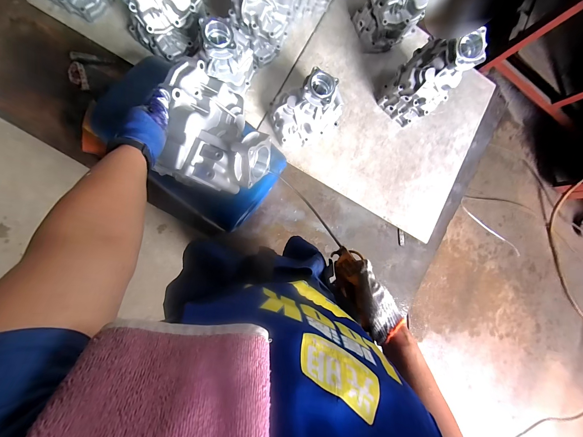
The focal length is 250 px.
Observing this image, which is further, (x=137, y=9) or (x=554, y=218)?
(x=554, y=218)

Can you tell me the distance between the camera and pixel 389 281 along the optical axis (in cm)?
94.8

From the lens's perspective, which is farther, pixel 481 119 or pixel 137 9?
pixel 481 119

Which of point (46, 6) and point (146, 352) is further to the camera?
point (46, 6)

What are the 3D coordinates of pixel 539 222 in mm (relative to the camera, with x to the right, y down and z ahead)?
(1520, 22, 1523)

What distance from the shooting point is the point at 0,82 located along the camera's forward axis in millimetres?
768

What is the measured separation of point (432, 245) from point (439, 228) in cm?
7.4

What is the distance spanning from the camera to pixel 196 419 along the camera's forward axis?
0.11m

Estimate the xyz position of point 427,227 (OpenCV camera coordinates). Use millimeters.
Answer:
(546, 34, 997)

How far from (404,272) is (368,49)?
0.88 m

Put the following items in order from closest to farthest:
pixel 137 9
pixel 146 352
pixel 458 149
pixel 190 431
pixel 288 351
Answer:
pixel 190 431
pixel 146 352
pixel 288 351
pixel 137 9
pixel 458 149

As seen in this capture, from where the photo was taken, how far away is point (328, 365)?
0.18 metres

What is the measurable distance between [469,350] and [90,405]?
201.1cm

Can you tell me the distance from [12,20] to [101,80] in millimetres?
324

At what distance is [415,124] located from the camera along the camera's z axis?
1.00 metres

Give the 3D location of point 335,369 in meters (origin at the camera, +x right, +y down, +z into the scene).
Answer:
(0.033, 0.111, 0.184)

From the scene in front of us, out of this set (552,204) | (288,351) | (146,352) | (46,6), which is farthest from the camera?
(552,204)

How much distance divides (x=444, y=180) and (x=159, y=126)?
1.04m

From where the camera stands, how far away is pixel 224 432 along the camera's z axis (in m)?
0.11

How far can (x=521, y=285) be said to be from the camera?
1592mm

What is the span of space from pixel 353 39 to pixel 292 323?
44.44 inches

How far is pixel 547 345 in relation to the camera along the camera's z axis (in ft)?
5.34

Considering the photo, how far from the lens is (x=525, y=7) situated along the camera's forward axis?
1369mm
